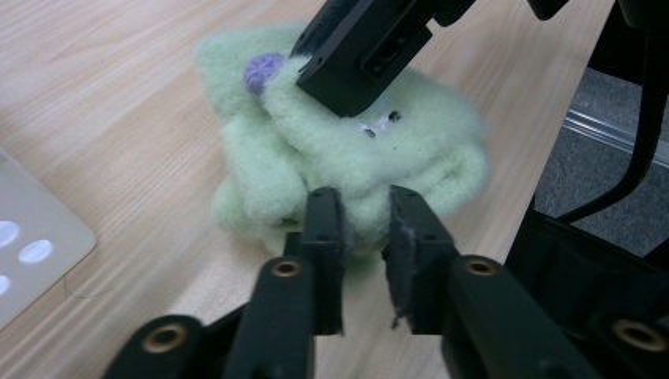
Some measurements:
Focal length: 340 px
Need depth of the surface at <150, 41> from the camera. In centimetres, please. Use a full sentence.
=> The surface at <150, 41> appears at a camera distance of 20.7 cm.
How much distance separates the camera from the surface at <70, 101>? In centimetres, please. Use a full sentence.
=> From the lens, the surface at <70, 101> is about 18.0 cm away.
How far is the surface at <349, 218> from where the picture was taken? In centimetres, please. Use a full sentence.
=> The surface at <349, 218> sits 9.7 cm from the camera.
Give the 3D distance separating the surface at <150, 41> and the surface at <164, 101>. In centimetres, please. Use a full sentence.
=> The surface at <150, 41> and the surface at <164, 101> are 5.5 cm apart.
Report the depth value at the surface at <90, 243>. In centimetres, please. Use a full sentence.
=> In camera coordinates, the surface at <90, 243> has a depth of 13.3 cm.
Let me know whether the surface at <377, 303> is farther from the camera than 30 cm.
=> no
